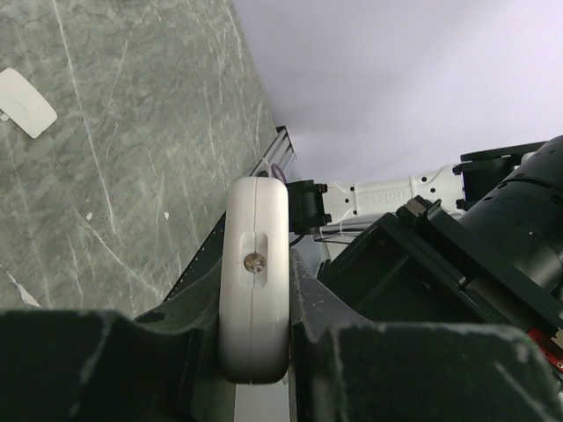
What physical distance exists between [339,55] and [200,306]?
0.720 m

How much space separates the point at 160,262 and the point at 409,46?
1.981ft

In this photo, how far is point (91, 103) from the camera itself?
343mm

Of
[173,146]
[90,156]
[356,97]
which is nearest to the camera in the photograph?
[90,156]

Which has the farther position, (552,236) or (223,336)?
(552,236)

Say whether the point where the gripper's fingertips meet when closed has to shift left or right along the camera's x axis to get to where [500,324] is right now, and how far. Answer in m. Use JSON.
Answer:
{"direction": "right", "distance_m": 0.100}

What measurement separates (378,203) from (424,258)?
354mm

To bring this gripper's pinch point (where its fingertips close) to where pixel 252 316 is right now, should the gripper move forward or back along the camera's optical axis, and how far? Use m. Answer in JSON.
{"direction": "back", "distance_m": 0.072}

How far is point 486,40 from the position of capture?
0.631 m

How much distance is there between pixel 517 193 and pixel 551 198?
0.014 m

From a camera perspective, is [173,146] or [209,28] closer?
[173,146]

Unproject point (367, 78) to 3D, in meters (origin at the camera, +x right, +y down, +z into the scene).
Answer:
(0.181, -0.281, 0.715)

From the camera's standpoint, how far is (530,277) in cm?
15.9

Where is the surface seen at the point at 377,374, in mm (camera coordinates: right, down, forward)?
(9, 15, 31)

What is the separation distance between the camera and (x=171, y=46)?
471 mm

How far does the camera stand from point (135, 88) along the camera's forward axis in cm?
40.2

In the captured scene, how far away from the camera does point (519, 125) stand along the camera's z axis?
0.712m

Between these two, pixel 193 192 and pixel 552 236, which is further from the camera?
pixel 193 192

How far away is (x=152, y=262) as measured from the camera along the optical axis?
0.397 metres

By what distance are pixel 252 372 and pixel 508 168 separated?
47.6 cm

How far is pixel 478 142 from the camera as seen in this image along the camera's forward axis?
75.1 centimetres

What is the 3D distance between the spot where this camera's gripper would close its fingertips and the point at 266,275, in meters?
0.069

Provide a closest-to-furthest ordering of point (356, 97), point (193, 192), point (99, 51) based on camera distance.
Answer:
1. point (99, 51)
2. point (193, 192)
3. point (356, 97)

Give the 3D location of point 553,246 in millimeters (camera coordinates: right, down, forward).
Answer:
(131, 16, 163)

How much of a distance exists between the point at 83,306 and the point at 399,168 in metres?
0.720

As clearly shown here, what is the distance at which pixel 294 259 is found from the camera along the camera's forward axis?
0.125 meters

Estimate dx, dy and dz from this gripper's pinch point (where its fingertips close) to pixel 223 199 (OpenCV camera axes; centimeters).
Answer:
(-8.5, -4.0, 39.9)
